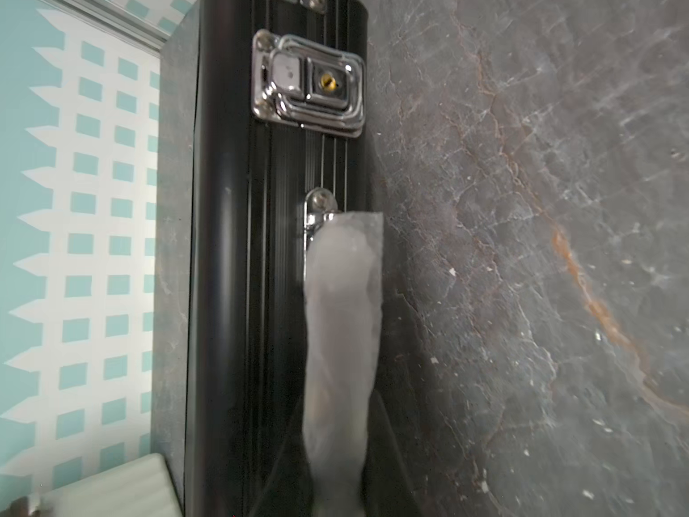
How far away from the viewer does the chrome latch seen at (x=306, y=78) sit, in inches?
It's 4.2 inches away.
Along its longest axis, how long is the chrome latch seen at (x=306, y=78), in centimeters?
Roughly 4.2 centimeters.
